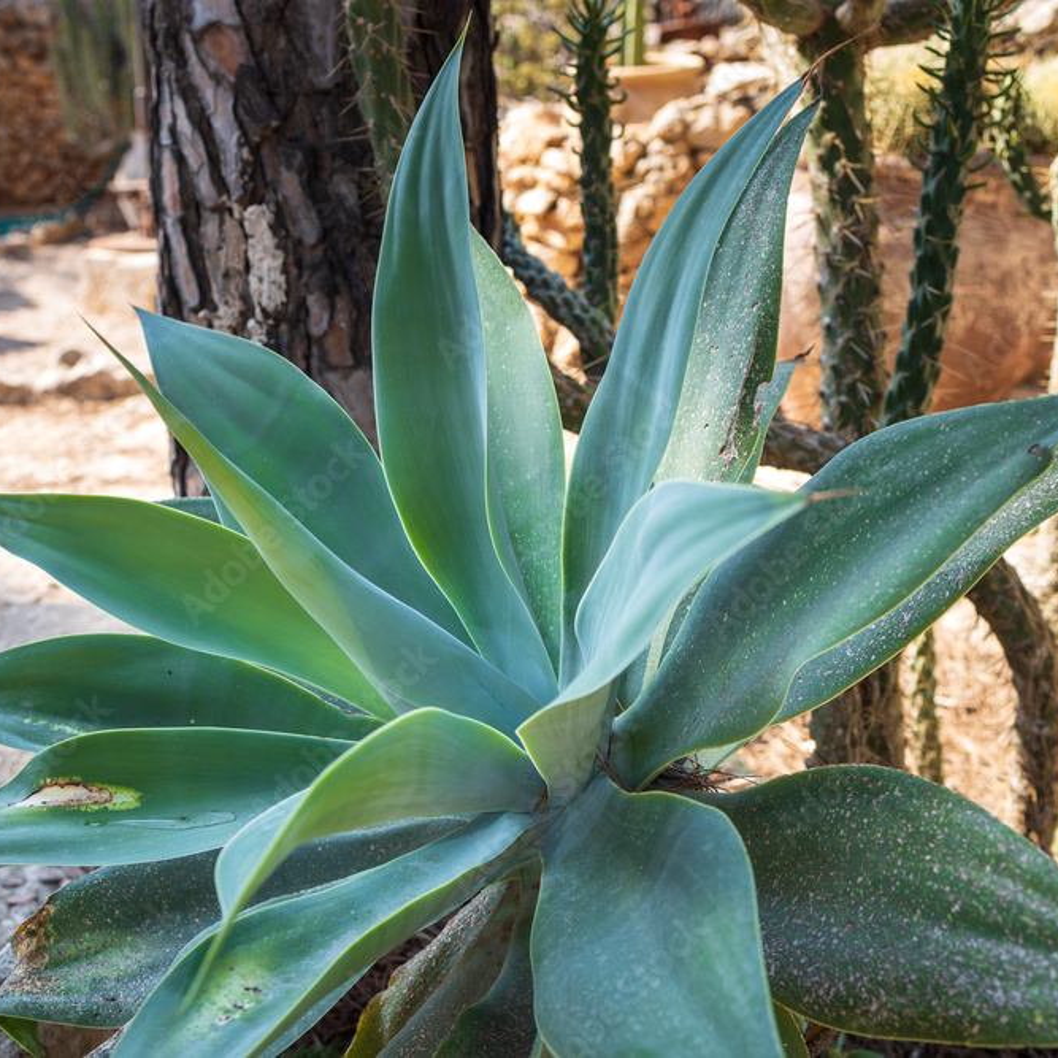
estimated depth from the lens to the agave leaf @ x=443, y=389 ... 101 centimetres
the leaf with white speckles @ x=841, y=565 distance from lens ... 87 centimetres
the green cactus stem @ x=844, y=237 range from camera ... 127 centimetres
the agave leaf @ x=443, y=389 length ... 50 centimetres
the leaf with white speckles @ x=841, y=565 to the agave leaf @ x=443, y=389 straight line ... 32 centimetres
